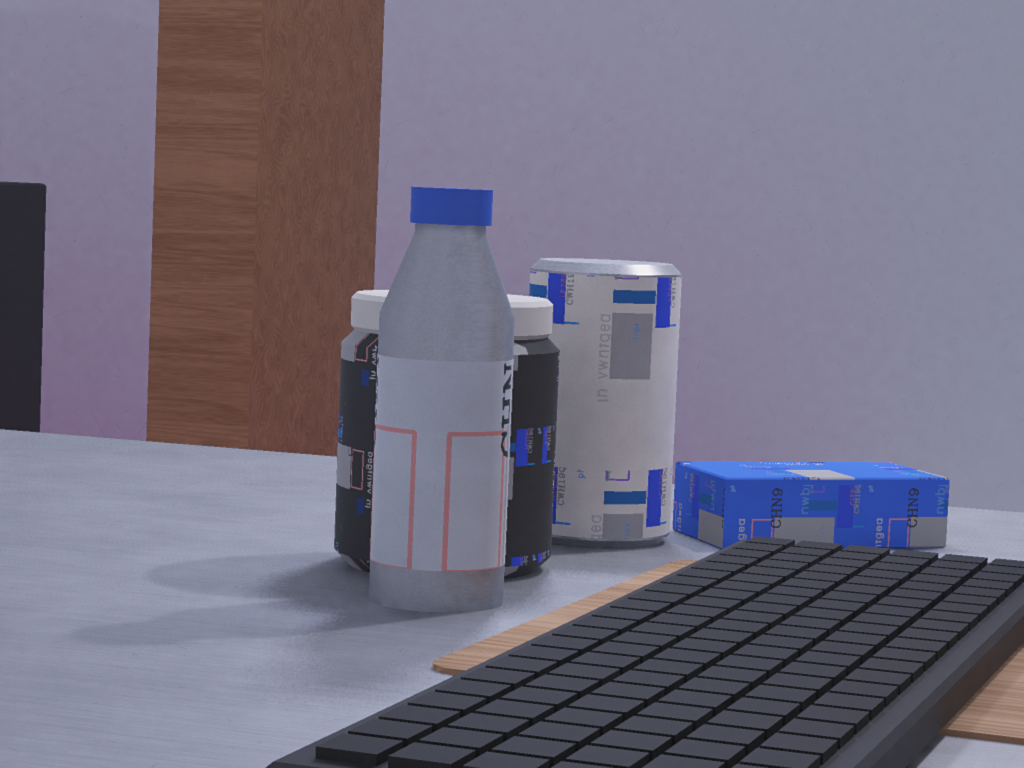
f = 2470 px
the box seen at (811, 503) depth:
1.079 meters
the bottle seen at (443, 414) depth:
0.881 meters
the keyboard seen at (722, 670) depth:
0.706 meters
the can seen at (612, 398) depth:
1.047 meters
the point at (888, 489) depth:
1.090 meters
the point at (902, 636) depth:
0.772 meters
